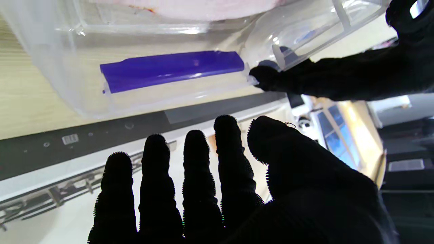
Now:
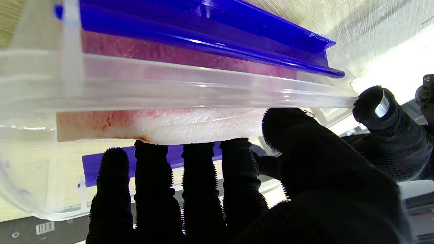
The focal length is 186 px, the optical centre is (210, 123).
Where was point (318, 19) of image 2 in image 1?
out of view
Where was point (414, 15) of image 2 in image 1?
out of view
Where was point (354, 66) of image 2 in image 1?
out of view
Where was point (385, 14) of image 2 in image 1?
out of view
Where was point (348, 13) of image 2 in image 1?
out of view
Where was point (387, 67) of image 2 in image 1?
out of view
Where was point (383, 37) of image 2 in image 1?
out of view
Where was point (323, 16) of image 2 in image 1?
out of view
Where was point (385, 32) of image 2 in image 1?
out of view
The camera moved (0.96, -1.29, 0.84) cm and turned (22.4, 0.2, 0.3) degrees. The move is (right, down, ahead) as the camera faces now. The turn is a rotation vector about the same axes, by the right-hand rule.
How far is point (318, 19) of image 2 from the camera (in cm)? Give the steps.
Same point in image 1: out of view, so can't triangulate
Estimated depth ≈ 14.1 cm
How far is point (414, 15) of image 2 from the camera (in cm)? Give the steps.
Same point in image 1: out of view, so can't triangulate
Estimated depth ≈ 18.1 cm
